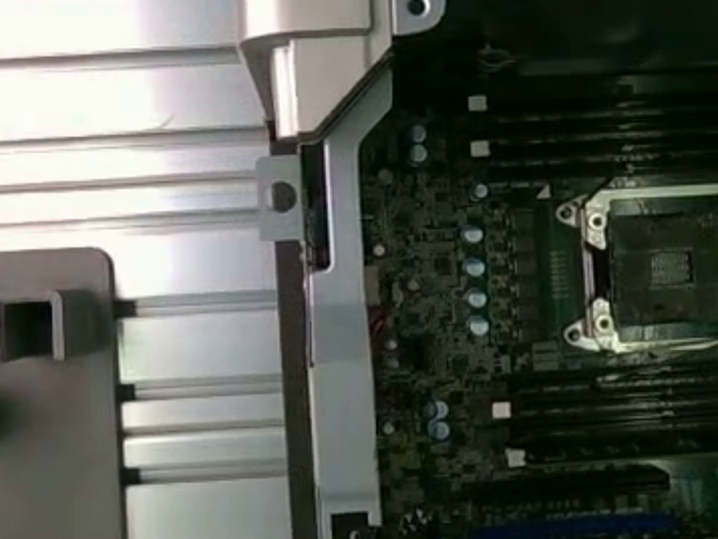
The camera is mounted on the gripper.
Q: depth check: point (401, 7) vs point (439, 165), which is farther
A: point (439, 165)
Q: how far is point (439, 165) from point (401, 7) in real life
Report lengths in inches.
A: 6.0
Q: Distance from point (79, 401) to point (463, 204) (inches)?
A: 7.9
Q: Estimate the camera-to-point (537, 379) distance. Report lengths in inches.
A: 14.3
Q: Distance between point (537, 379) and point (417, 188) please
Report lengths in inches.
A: 4.0
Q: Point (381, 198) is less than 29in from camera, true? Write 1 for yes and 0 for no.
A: 1
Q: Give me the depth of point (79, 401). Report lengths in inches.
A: 14.6
